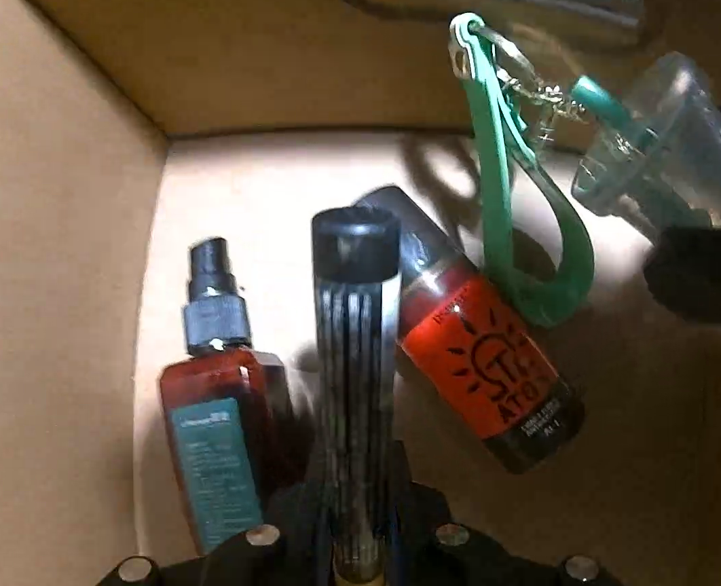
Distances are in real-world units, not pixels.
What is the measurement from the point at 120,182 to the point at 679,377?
0.906 ft

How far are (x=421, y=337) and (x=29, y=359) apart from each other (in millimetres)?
142

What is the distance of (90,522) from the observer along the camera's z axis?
0.138 m

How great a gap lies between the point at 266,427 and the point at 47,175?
0.416 ft

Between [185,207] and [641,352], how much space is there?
220 millimetres

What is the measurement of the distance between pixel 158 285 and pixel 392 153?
0.121 metres

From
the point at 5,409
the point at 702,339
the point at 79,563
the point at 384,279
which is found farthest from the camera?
the point at 702,339

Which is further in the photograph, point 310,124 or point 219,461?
point 310,124

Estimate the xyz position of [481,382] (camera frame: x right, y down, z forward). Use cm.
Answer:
(3.8, 2.7, 12.5)

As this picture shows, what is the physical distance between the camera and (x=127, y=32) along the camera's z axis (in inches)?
4.71

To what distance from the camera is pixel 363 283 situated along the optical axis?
65 millimetres

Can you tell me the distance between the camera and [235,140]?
188 mm

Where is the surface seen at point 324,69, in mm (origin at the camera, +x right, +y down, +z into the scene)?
(-14, -93, 155)

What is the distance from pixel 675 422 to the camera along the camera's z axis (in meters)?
0.151

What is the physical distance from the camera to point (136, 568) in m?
0.058

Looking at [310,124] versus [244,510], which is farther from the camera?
[310,124]

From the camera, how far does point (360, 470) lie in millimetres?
81

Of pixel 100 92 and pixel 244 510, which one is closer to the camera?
pixel 244 510

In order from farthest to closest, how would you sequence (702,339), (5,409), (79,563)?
1. (702,339)
2. (79,563)
3. (5,409)

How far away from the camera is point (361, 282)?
0.065 m

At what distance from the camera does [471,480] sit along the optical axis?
0.154 metres

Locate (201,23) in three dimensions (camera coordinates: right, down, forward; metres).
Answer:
(-0.057, -0.101, 0.123)

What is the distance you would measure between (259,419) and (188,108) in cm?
14.9
